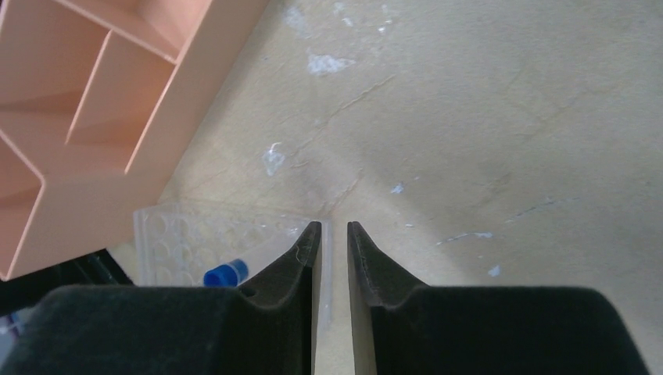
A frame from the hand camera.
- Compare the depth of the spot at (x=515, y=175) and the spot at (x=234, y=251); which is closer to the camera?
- The spot at (x=515, y=175).
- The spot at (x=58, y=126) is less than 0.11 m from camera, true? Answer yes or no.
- No.
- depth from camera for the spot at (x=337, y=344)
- 0.234 m.
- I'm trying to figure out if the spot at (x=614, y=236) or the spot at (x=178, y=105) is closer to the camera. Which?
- The spot at (x=614, y=236).
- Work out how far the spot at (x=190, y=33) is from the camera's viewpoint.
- 0.185 m.
